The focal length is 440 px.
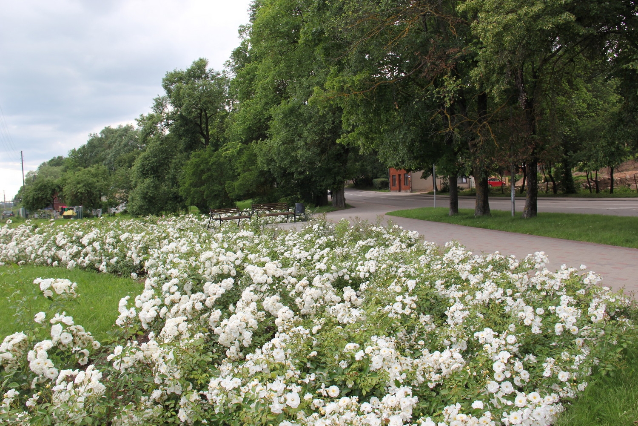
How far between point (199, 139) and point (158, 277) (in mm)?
34585

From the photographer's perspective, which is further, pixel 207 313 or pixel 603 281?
pixel 603 281

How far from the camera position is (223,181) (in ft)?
94.9

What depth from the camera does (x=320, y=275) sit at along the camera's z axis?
15.4 ft

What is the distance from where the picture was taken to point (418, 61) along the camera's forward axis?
1484cm

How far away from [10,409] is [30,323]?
4.19 feet

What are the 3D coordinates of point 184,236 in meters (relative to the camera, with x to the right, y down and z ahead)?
(-2.81, 0.48, 9.12)

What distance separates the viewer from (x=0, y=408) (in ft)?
8.13

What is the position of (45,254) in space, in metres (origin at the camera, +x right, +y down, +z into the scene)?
(-6.27, 0.94, 10.02)

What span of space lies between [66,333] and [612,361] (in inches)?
154

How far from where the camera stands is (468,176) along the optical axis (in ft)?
55.8

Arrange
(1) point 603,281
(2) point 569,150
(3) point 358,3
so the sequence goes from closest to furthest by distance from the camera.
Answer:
(1) point 603,281, (3) point 358,3, (2) point 569,150

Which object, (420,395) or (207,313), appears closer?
(420,395)

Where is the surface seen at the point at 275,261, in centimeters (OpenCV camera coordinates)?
(-47, 52, 470)

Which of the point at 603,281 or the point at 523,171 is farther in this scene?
the point at 523,171

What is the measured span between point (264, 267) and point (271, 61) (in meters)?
22.2

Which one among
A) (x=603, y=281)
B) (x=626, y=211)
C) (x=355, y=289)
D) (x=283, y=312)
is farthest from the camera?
(x=626, y=211)

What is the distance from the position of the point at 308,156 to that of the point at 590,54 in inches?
615

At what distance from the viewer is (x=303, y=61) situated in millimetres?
22875

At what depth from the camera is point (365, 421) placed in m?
2.23

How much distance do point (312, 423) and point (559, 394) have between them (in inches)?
66.4

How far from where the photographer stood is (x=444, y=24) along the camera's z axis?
49.3 ft

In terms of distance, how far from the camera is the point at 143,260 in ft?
26.9
